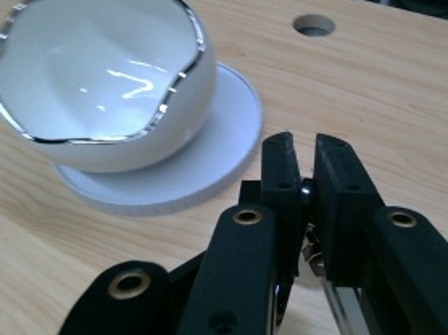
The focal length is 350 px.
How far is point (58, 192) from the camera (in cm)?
25.4
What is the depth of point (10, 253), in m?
0.225
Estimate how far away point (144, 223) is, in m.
0.240
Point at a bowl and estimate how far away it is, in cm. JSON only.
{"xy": [99, 74], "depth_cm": 26.3}
